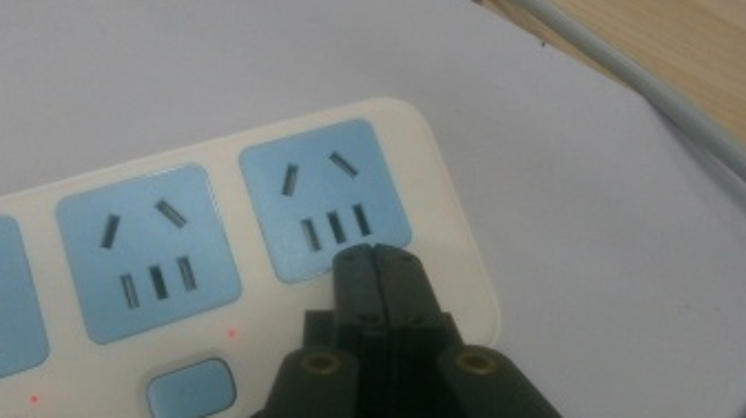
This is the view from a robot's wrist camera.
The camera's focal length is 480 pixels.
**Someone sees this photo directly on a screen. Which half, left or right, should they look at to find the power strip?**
Left

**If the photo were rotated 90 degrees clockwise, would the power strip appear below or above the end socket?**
Above

